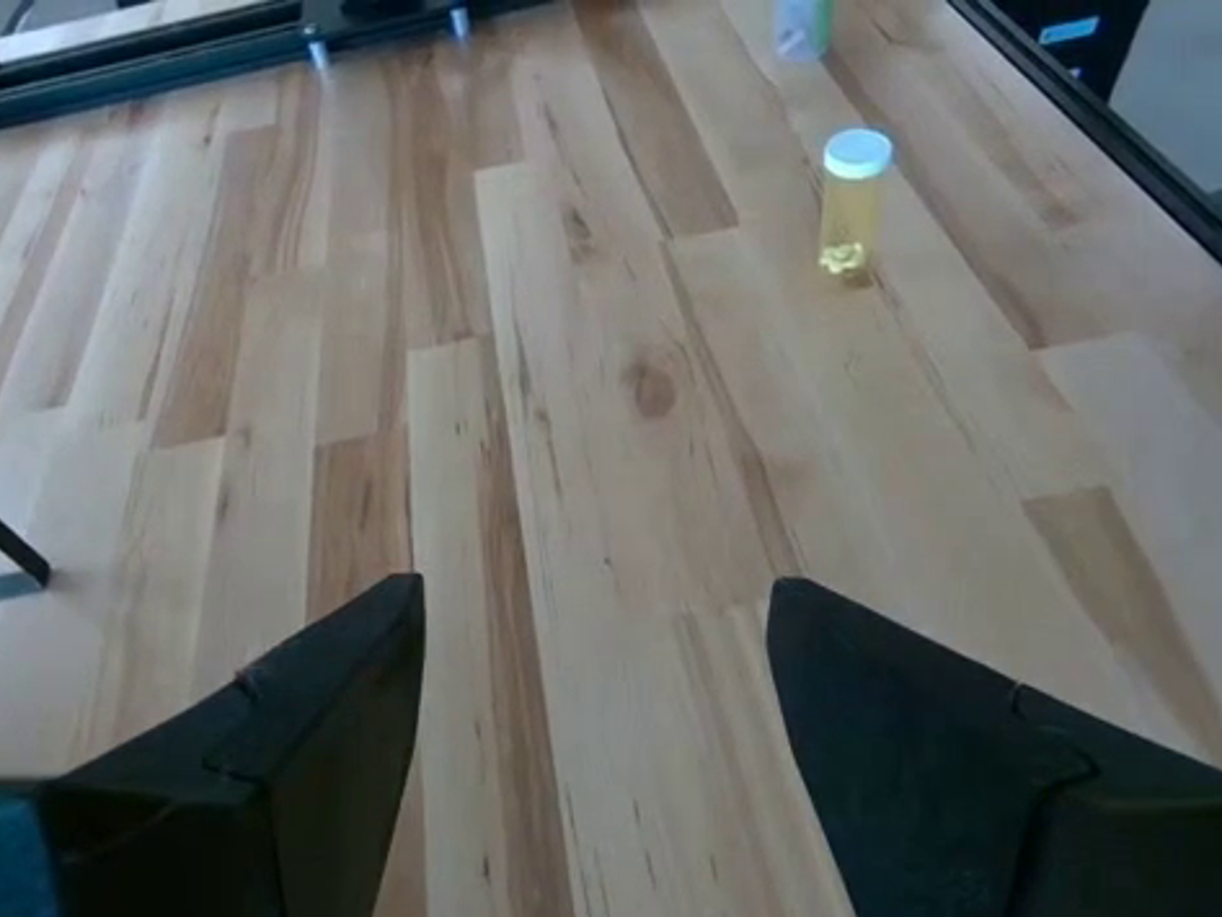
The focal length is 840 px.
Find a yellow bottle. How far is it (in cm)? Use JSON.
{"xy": [856, 151], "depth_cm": 34.9}
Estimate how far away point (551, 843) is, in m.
0.260
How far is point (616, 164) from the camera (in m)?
0.479
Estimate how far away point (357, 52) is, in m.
0.623
